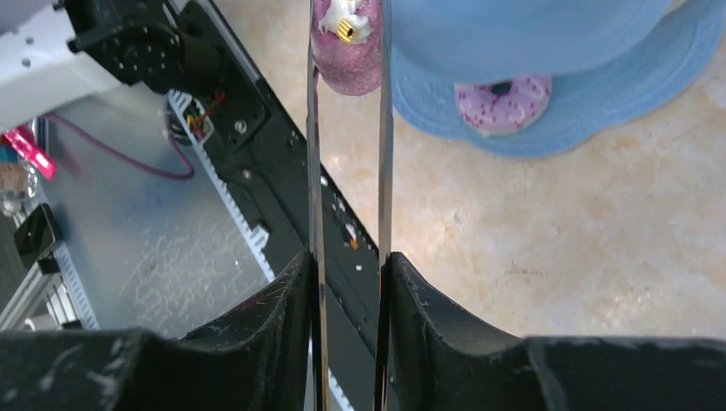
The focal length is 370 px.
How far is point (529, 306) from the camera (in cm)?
29.6
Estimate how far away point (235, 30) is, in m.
0.43
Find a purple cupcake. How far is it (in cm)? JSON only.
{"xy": [347, 55], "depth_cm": 15.8}
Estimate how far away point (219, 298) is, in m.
0.45
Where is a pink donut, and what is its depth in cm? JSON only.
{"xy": [502, 103], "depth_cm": 26.2}
